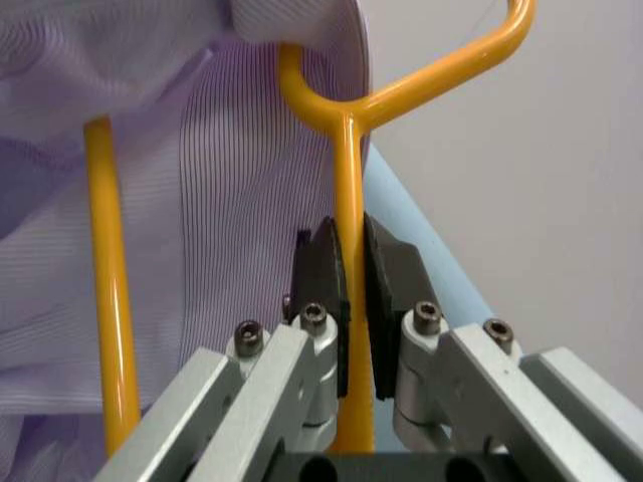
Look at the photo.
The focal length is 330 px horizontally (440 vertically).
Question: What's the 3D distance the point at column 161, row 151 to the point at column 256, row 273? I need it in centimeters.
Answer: Estimated: 6.7 centimeters.

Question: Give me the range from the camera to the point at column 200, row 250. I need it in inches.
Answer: The camera is 6.8 inches from the point at column 200, row 250.

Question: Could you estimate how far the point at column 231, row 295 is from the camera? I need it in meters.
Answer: Depth: 0.183 meters.

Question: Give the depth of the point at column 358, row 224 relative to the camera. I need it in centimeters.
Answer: It's 12.3 centimeters away.

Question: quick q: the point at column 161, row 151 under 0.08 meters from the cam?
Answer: no

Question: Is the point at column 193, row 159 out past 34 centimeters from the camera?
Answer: no

